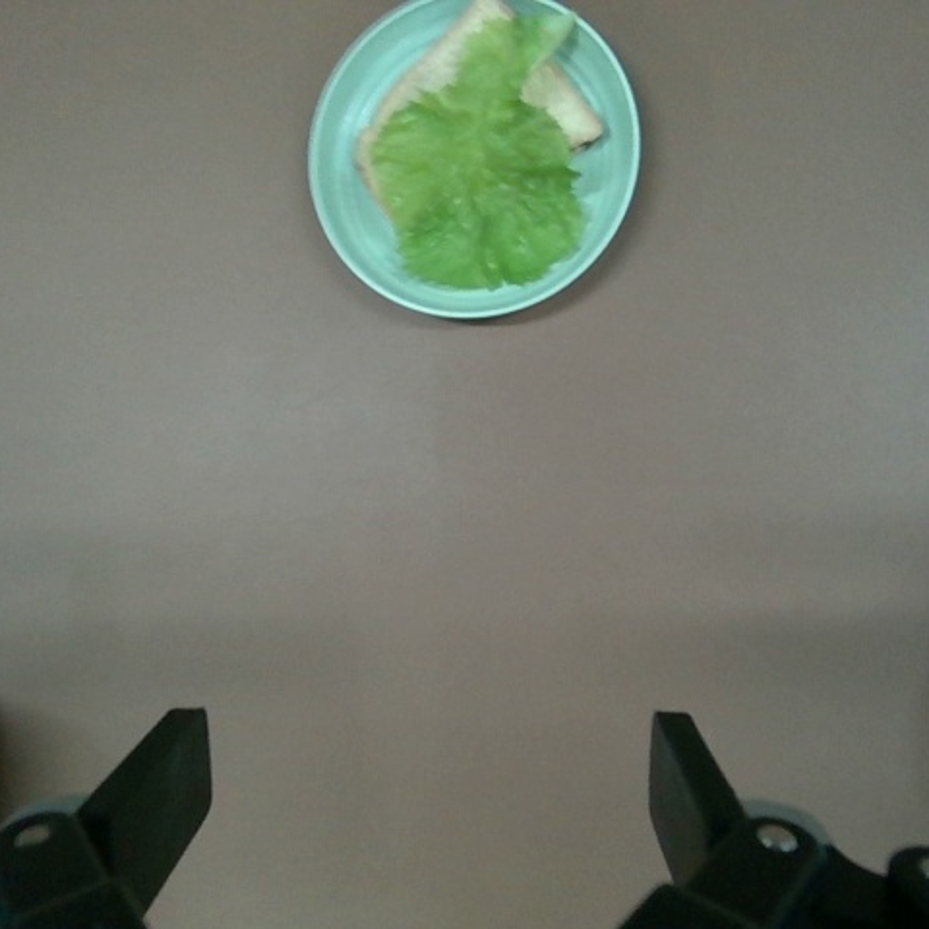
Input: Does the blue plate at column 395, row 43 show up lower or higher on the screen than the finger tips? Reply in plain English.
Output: The blue plate at column 395, row 43 is higher in the image.
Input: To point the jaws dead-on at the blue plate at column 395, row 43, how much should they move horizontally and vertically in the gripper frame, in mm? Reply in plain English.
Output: 40 millimetres to the left and 298 millimetres up, then it's aligned.
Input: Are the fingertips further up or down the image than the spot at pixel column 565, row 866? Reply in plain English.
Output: In the image, the fingertips appear further up.
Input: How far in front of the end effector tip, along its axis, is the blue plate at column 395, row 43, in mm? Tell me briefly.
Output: About 318 millimetres along the axis.
